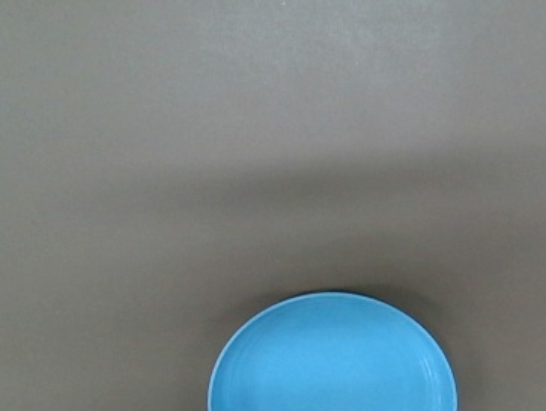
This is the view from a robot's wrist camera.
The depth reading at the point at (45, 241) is 477 mm.
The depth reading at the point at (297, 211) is 450 mm.
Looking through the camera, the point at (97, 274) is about 478 mm away.
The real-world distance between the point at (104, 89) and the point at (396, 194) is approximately 229 mm.
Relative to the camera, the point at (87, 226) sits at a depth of 471 mm.
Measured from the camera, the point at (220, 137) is 446 mm away.
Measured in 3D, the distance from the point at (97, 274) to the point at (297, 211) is 168 mm.
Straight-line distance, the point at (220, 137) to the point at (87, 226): 126 mm.
